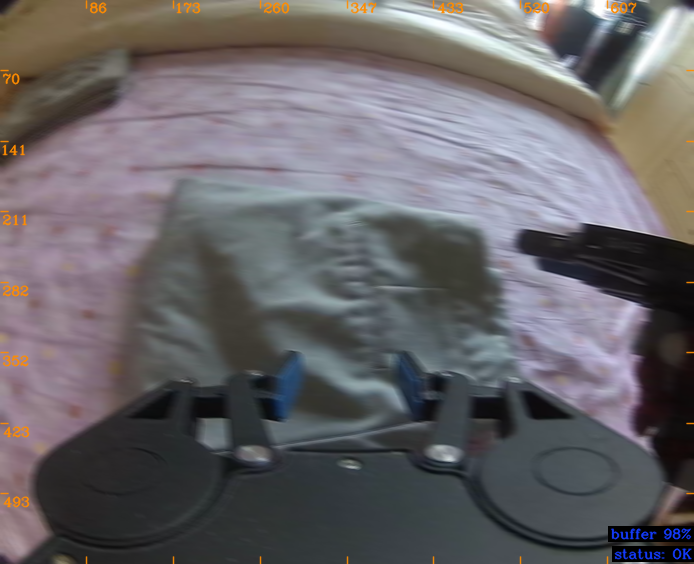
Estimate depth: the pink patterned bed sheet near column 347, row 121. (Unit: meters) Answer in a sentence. The pink patterned bed sheet near column 347, row 121 appears at a camera distance of 0.377 m.
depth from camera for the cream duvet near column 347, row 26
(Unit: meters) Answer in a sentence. The cream duvet near column 347, row 26 appears at a camera distance of 0.435 m.
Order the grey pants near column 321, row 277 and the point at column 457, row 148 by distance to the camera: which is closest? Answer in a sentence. In the depth comparison of the grey pants near column 321, row 277 and the point at column 457, row 148, the closer one is the grey pants near column 321, row 277.
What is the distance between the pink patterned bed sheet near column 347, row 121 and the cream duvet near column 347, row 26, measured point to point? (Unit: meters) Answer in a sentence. Measured point to point, the pink patterned bed sheet near column 347, row 121 and the cream duvet near column 347, row 26 are 0.257 m apart.
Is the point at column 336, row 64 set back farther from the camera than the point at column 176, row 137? Yes.
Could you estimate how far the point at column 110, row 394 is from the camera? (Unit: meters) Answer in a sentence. From the viewpoint of this photo, the point at column 110, row 394 is 0.180 m away.
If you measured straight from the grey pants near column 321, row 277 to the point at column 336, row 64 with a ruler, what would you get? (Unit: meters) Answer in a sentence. The 3D distance between the grey pants near column 321, row 277 and the point at column 336, row 64 comes to 0.429 m.
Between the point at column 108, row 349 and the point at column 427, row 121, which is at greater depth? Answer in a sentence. Comparing the point at column 427, row 121 and the point at column 108, row 349, the more distant object is the point at column 427, row 121.
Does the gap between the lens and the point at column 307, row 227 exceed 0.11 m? Yes.
